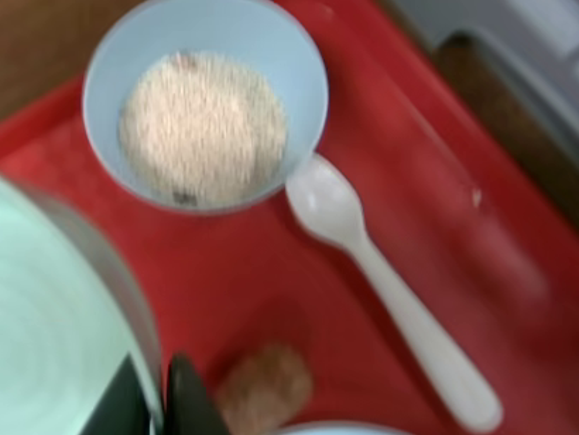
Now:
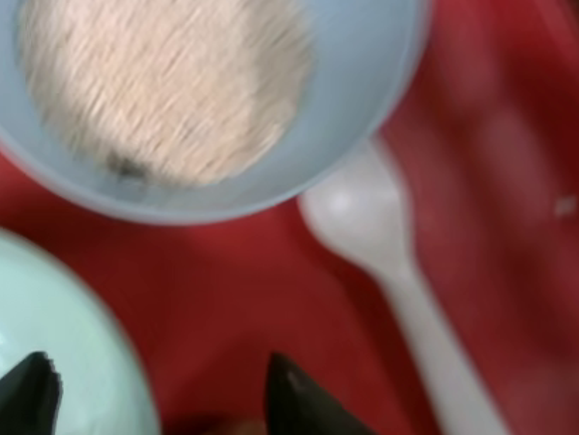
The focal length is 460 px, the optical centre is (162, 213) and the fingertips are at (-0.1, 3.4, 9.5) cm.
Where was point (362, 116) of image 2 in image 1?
[308, 139]
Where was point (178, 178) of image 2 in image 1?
[215, 201]
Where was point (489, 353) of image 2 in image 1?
[436, 299]
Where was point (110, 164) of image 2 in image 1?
[175, 198]
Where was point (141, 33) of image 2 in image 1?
[185, 125]
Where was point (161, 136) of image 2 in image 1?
[202, 179]
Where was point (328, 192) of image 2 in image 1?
[303, 196]
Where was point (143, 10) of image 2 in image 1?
[185, 113]
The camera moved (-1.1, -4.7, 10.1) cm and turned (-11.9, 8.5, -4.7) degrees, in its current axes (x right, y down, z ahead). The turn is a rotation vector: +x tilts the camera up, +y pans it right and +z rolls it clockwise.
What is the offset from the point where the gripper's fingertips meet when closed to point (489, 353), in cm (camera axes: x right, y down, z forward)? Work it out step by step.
Match in image 1: (436, 299)
Lens distortion: small
With the camera's turn undone = (436, 299) rotated by (11.9, -8.5, 4.7) degrees = (343, 217)
Shift in x = 343 − 489 = -146 px
Pixels from centre = 343 − 162 = 181 px
Depth = (focal length × move right − pixels from centre × move ahead) ÷ shift = (460 × (-1.1) − 181 × 10.1) ÷ (-146) = (-506 − 1828.1) ÷ (-146) = -2334.1 ÷ (-146) = 16.0 cm
Right of the camera = (x − centre x) × depth ÷ focal length = (489 − 162) × 16.0 ÷ 460 = 11.4 cm
Down from the camera = (y − centre y) × depth ÷ focal length = (353 − 213) × 16.0 ÷ 460 = 4.9 cm
From the fingertips = (right, down, depth) − fingertips = (11.4, 4.9, 16.0) − (-0.1, 3.4, 9.5) = (11.5, 1.5, 6.5) cm
Between the fingers? no
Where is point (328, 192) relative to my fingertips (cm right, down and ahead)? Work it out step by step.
Match in image 1: (303, 196)
Lens distortion: small
With the camera's turn undone = (303, 196) rotated by (11.9, -8.5, 4.7) degrees = (238, 109)
Shift in x = 238 − 328 = -90 px
Pixels from centre = 238 − 162 = 76 px
Depth = (focal length × move right − pixels from centre × move ahead) ÷ shift = (460 × (-1.1) − 76 × 10.1) ÷ (-90) = (-506 − 767.6) ÷ (-90) = -1273.6 ÷ (-90) = 14.2 cm
Right of the camera = (x − centre x) × depth ÷ focal length = (328 − 162) × 14.2 ÷ 460 = 5.1 cm
Down from the camera = (y − centre y) × depth ÷ focal length = (192 − 213) × 14.2 ÷ 460 = -0.6 cm
From the fingertips = (right, down, depth) − fingertips = (5.1, -0.6, 14.2) − (-0.1, 3.4, 9.5) = (5.2, -4.0, 4.7) cm
Between the fingers? no
